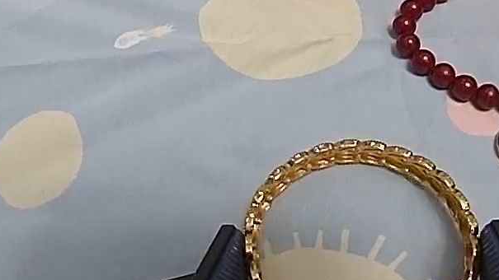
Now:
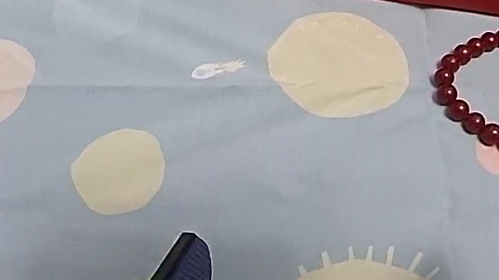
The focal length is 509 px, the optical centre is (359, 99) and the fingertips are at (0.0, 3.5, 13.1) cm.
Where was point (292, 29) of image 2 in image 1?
out of view
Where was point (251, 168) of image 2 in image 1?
[177, 144]
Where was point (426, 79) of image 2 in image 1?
[384, 29]
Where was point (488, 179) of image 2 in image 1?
[463, 140]
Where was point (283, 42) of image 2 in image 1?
out of view
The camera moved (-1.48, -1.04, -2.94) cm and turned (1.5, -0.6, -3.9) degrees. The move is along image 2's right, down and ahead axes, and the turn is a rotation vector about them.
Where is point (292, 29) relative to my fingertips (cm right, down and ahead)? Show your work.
In image 1: out of view, so can't triangulate
Estimated depth ≈ 20.2 cm
Right of the camera = (x - centre x) · depth / focal length = (292 - 359) · 20.2 / 509 = -2.7 cm
Down from the camera = (y - centre y) · depth / focal length = (29 - 99) · 20.2 / 509 = -2.8 cm
From the fingertips = (right, down, depth) - fingertips = (-2.7, -2.8, 20.2) - (0.0, 3.5, 13.1) = (-2.7, -6.3, 7.1) cm
Between the fingers? no
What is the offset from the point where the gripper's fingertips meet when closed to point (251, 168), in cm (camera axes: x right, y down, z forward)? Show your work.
In image 1: (177, 144)
Lens distortion: small
Without the rotation = (177, 144) rotated by (-1.5, 0.6, 3.9) degrees = (179, 145)
Parallax in x = 179 - 251 = -72 px
Pixels from centre = 179 - 359 = -180 px
Depth = (focal length · move right - pixels from centre · move ahead) / parallax = (509 · (-1.48) - (-180) · (-2.94)) / (-72) = (-753.32 - 529.2) / (-72) = -1282.52 / (-72) = 17.8 cm
Right of the camera ≈ -3.9 cm
Down from the camera ≈ 2.5 cm
From the fingertips = (right, down, depth) - fingertips = (-3.9, 2.5, 17.8) - (0.0, 3.5, 13.1) = (-3.9, -1.0, 4.7) cm
Between the fingers? no
